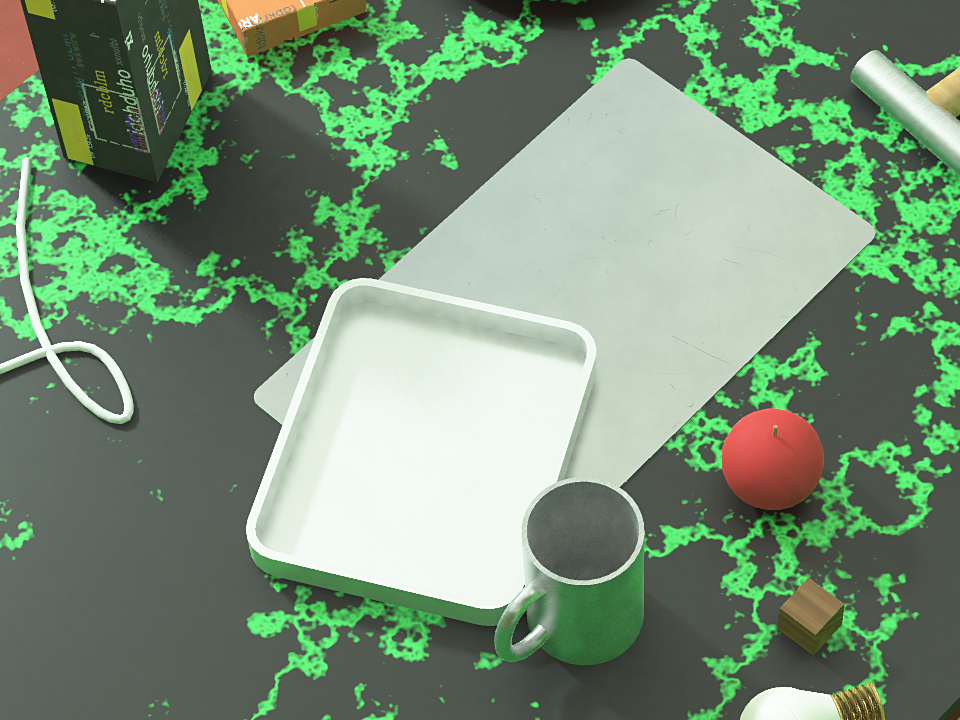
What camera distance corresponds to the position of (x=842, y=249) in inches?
75.23

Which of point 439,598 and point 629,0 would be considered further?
point 629,0

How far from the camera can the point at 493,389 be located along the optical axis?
1864 mm

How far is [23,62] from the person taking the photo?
124.07 inches

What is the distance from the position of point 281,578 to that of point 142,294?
8.97 inches

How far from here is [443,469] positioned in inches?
72.25

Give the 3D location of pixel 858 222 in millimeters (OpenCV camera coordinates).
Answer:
(242, -88, 1921)

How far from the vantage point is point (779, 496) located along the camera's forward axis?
178.0 centimetres

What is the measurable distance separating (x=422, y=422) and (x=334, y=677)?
178mm

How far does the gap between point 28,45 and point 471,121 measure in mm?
1287

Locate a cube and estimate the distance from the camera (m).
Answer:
[810,616], 1.746 m

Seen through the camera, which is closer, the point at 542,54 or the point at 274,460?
the point at 274,460

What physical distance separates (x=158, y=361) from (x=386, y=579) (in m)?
0.227

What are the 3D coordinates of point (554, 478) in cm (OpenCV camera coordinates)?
(4.5, 7.1, 180.6)

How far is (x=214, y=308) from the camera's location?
75.17 inches

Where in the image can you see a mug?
(578, 548)

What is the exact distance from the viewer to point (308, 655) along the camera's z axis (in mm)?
1777

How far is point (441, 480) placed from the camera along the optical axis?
183.1cm

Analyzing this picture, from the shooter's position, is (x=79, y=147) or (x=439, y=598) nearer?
(x=439, y=598)
